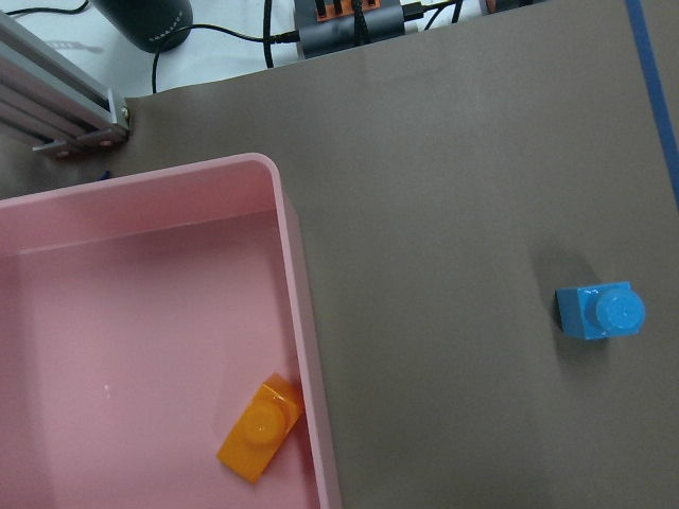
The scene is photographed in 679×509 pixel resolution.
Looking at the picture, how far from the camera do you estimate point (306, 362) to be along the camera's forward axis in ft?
0.796

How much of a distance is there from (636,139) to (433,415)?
0.770ft

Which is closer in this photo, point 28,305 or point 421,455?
point 421,455

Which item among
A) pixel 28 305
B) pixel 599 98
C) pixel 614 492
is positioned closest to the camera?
pixel 614 492

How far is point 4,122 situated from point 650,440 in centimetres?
46.3

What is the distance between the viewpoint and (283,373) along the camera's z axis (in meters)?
0.343

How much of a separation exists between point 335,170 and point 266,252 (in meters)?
0.077

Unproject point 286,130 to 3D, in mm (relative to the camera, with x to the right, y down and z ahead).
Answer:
(-39, -89, 359)

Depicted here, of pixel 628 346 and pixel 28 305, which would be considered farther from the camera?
pixel 28 305

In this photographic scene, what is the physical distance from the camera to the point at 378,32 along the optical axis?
1.448 ft

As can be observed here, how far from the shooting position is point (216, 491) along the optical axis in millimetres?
340

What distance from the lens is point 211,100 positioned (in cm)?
36.6

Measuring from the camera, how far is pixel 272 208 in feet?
1.151

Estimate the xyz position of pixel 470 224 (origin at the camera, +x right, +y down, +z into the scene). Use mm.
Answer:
(90, -20, 342)

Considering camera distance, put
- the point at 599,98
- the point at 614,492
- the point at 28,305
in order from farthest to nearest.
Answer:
the point at 28,305, the point at 599,98, the point at 614,492

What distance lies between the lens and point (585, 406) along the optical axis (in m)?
0.325

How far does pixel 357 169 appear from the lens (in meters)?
0.352

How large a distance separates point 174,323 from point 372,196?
0.169 meters

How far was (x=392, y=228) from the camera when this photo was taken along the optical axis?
0.346m

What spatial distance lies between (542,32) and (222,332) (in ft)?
1.025

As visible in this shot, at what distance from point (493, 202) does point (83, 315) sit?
307 millimetres

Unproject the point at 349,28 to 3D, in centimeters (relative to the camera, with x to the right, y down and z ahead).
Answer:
(0.8, -20.3, 44.3)
